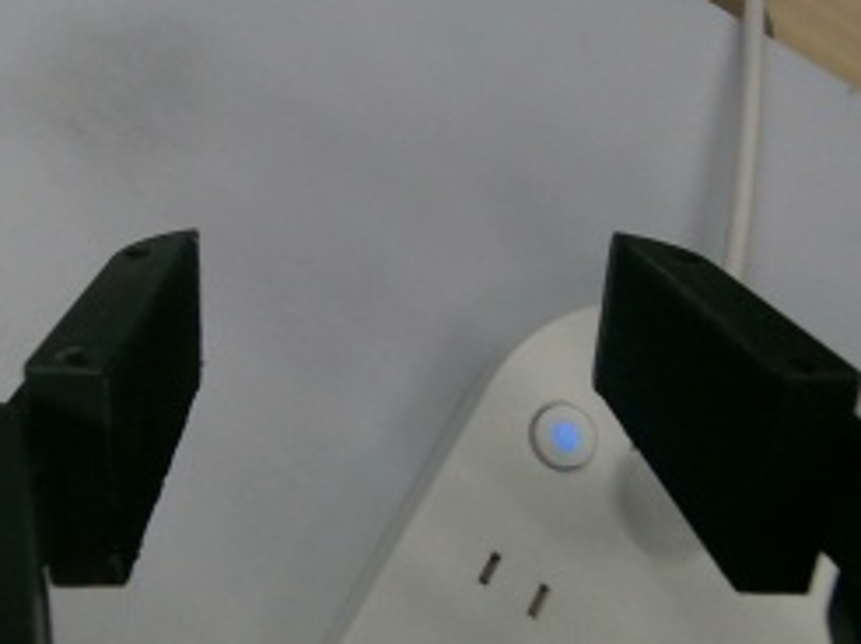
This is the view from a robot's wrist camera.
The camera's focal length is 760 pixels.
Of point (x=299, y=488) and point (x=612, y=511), point (x=612, y=511) is higher.
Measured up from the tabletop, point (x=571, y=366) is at 0.03m.
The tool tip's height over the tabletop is 0.11m.
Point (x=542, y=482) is 0.03m above the tabletop.
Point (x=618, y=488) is 0.03m above the tabletop.
